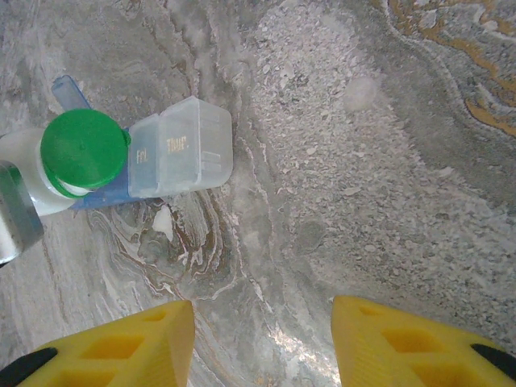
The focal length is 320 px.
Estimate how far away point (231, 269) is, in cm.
14.6
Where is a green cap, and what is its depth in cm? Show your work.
Position in the image: (85, 141)
Opposite edges: (66, 112), (103, 185)
Span in the image = sqrt((103 - 66)^2 + (185 - 112)^2) = 82 px
True span ≈ 4.0 cm
Depth = focal length * true span / span in the image = 320 * 4.0 / 82 = 15.6 cm
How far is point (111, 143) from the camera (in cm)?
15.6
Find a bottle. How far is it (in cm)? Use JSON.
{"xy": [70, 159], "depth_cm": 15.3}
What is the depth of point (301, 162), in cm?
12.5
